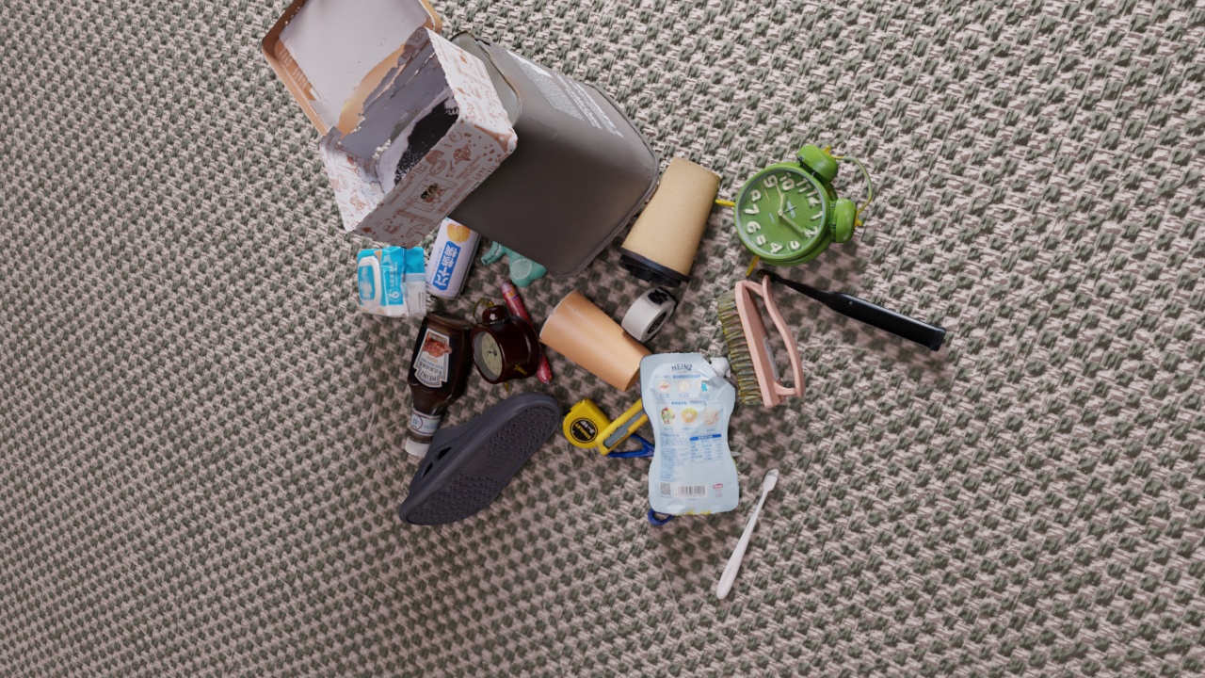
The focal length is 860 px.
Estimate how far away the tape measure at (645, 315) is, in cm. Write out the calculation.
Edges: (667, 289), (631, 336)
Physical span across the view ≈ 6.9 cm
Apparent span = √((667 - 631)² + (336 - 289)²) = 59 px
Depth = focal length × physical span / apparent span = 860 × 6.9 / 59 = 100.6 cm
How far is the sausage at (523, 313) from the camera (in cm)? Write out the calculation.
Edges: (505, 280), (549, 383)
Physical span across the view ≈ 14.4 cm
Apparent span = √((549 - 505)² + (383 - 280)²) = 112 px
Depth = focal length × physical span / apparent span = 860 × 14.4 / 112 = 110.6 cm
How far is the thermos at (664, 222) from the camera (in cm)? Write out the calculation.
Edges: (689, 161), (648, 282)
Physical span across the view ≈ 14.7 cm
Apparent span = √((689 - 648)² + (282 - 161)²) = 128 px
Depth = focal length × physical span / apparent span = 860 × 14.7 / 128 = 98.8 cm
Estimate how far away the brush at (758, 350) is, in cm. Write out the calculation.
Edges: (744, 279), (776, 405)
Physical span across the view ≈ 14.6 cm
Apparent span = √((776 - 744)² + (405 - 279)²) = 130 px
Depth = focal length × physical span / apparent span = 860 × 14.6 / 130 = 96.6 cm
